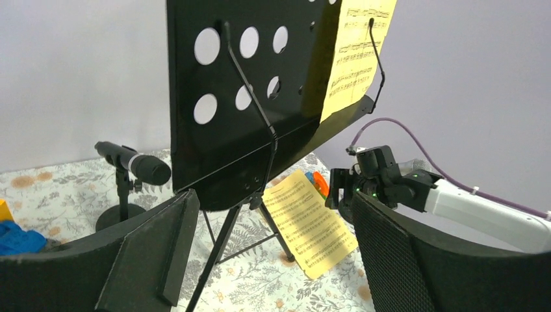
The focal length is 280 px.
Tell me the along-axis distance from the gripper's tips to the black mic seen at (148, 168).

178 millimetres in the pointing direction.

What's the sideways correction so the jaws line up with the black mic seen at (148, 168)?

Maybe 193 millimetres to the left.

